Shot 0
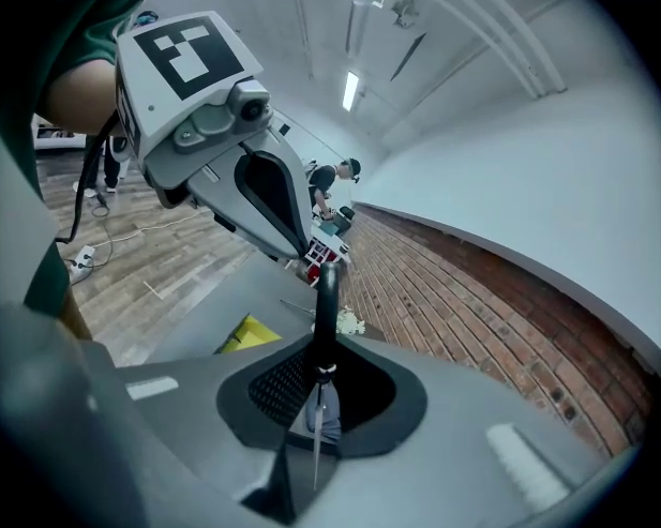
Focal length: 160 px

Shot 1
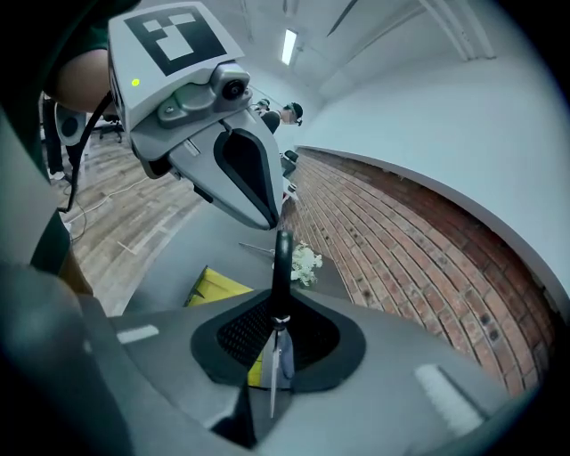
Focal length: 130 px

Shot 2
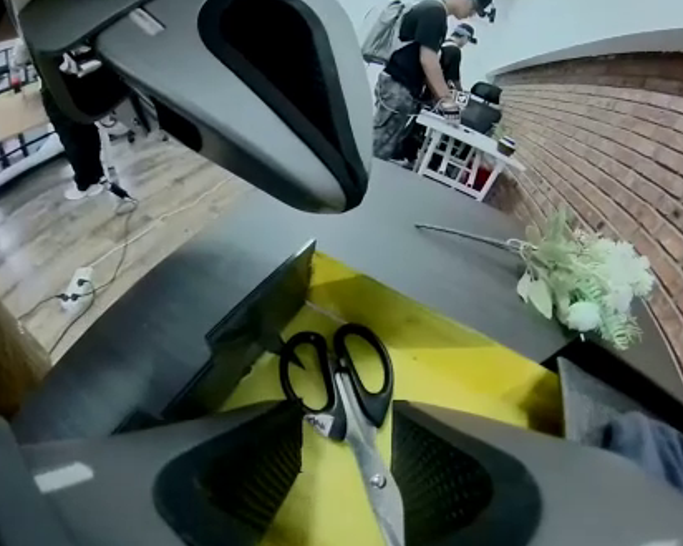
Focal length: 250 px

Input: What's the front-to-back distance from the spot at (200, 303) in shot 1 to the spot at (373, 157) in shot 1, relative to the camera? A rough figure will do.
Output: 54 cm
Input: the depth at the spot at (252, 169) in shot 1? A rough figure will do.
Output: 12 cm
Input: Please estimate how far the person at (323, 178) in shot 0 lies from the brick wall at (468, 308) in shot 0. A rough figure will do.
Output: 148 cm
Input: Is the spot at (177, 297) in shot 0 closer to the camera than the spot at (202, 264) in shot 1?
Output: no
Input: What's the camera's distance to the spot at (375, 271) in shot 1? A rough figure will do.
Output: 60 cm
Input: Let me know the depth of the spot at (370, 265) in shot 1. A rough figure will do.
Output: 64 cm
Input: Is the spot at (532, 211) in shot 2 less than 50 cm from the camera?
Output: no
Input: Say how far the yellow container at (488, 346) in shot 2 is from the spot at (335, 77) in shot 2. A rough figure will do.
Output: 16 cm
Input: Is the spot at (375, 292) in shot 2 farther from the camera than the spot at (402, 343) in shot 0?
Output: no
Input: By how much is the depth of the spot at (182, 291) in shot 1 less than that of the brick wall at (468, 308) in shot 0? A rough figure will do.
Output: 34 cm
